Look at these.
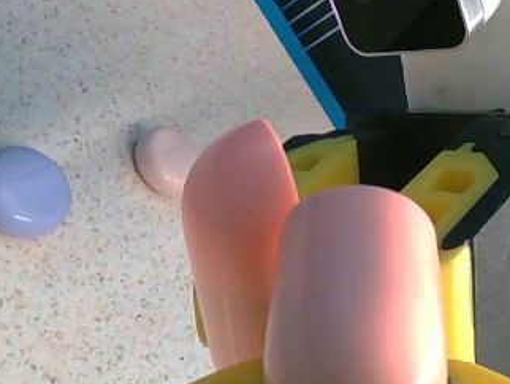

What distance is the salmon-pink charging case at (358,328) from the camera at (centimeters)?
~6.3 centimetres
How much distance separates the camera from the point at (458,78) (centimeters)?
~17.3 centimetres
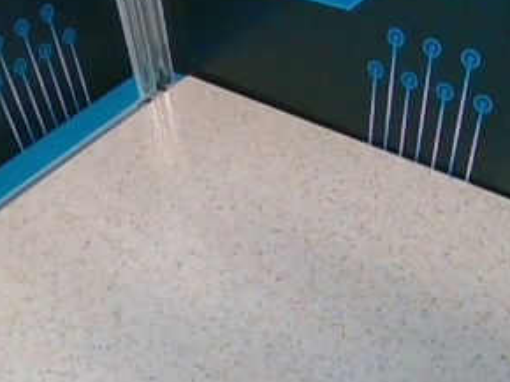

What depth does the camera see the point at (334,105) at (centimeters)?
~77.3 centimetres
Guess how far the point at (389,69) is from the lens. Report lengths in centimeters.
~70.3 centimetres
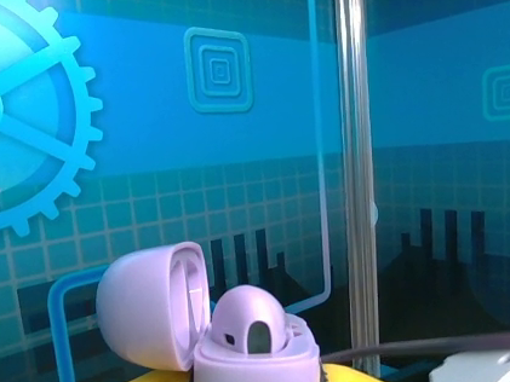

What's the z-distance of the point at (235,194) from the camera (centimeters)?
~70.6 centimetres
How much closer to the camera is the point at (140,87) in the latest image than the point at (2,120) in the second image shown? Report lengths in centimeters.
18.3 centimetres
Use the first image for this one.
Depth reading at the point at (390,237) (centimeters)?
~7.1 centimetres
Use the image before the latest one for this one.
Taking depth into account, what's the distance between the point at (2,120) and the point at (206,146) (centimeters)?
~24.1 centimetres
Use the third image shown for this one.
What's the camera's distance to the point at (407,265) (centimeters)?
~82.6 centimetres
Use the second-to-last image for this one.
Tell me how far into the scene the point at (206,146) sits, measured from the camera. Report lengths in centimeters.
~78.5 centimetres
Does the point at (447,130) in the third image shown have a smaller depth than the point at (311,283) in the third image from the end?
No
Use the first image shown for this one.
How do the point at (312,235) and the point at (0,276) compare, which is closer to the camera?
The point at (312,235)
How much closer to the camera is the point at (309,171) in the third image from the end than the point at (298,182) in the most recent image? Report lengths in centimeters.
63.1 centimetres
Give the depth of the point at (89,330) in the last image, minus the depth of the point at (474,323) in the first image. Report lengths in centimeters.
44.6 centimetres
